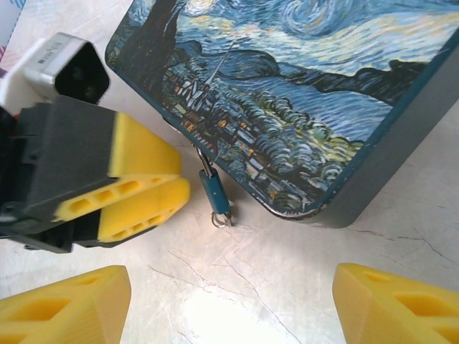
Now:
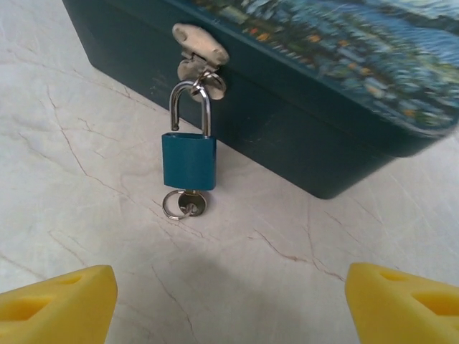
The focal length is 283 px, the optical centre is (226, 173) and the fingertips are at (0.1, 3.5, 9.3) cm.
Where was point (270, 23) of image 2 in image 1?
[197, 114]
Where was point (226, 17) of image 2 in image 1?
[174, 113]
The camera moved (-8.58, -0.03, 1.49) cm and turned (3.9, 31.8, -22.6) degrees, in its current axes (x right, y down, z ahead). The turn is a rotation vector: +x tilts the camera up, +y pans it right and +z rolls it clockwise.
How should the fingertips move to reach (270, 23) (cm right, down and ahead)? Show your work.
In image 1: (197, 114)
Lens distortion: small
Without the rotation = (197, 114) rotated by (-3.9, -31.8, 22.6) degrees = (45, 80)
Shift in x = 45 - 270 = -225 px
Pixels from centre = 45 - 226 = -181 px
Depth = (focal length × move right - pixels from centre × move ahead) / shift = (283 × (-8.58) - (-181) × 1.49) / (-225) = (-2428.14 - (-269.69)) / (-225) = -2158.45 / (-225) = 9.6 cm
Right of the camera = (x - centre x) × depth / focal length = (270 - 226) × 9.6 / 283 = 1.5 cm
Down from the camera = (y - centre y) × depth / focal length = (23 - 173) × 9.6 / 283 = -5.1 cm
Offset = (right, down, depth) - fingertips = (1.5, -5.1, 9.6) - (0.1, 3.5, 9.3) = (1.4, -8.6, 0.3) cm
Would the fingertips close on that exact spot? no
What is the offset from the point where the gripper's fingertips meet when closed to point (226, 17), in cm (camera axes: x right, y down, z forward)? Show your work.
In image 1: (174, 113)
Lens distortion: small
Without the rotation = (174, 113) rotated by (-3.9, -31.8, 22.6) degrees = (14, 63)
Shift in x = 14 - 226 = -212 px
Pixels from centre = 14 - 226 = -212 px
Depth = (focal length × move right - pixels from centre × move ahead) / shift = (283 × (-8.58) - (-212) × 1.49) / (-212) = (-2428.14 - (-315.88)) / (-212) = -2112.26 / (-212) = 10.0 cm
Right of the camera = (x - centre x) × depth / focal length = (226 - 226) × 10.0 / 283 = 0.0 cm
Down from the camera = (y - centre y) × depth / focal length = (17 - 173) × 10.0 / 283 = -5.5 cm
Offset = (right, down, depth) - fingertips = (0.0, -5.5, 10.0) - (0.1, 3.5, 9.3) = (-0.1, -9.0, 0.7) cm
Would the fingertips close on that exact spot? no
